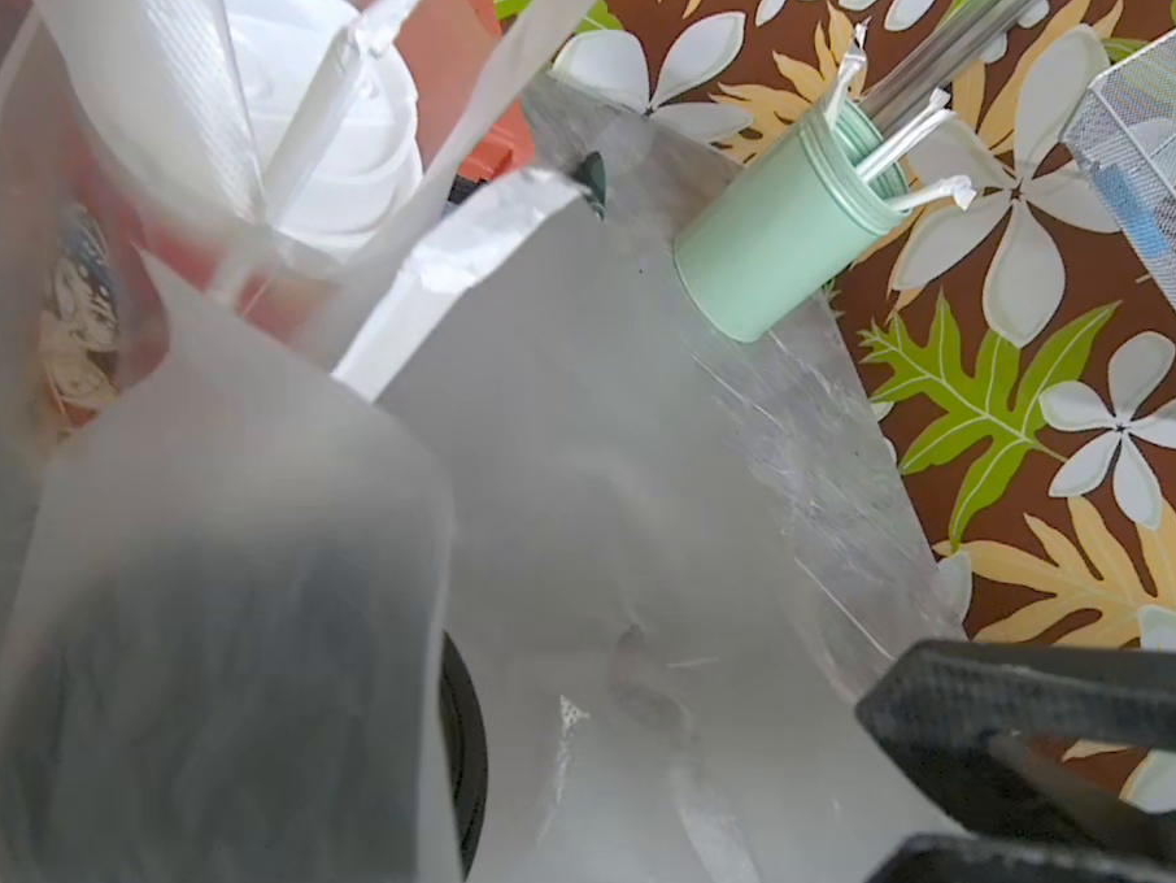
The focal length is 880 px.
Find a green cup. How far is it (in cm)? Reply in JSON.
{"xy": [793, 222], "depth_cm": 63.5}
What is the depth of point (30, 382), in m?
0.29
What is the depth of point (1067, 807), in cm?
12.1
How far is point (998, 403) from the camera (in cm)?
82.7
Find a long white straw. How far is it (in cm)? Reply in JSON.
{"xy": [888, 152], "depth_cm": 67.3}
